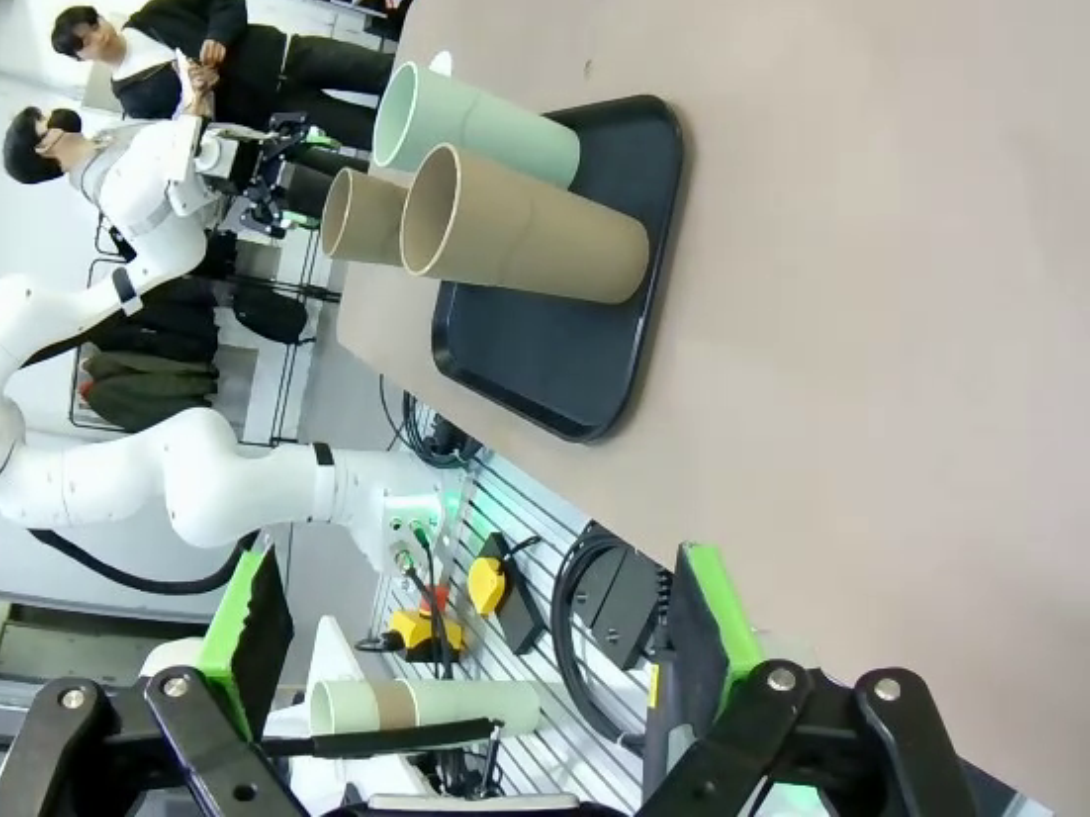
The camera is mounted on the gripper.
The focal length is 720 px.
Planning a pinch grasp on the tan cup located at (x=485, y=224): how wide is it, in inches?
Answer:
2.8
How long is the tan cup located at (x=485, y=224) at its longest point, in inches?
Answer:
6.7
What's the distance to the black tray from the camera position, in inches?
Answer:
22.8
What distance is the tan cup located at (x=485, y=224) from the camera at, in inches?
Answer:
16.6
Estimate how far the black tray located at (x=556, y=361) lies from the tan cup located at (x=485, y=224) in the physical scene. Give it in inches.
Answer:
7.4
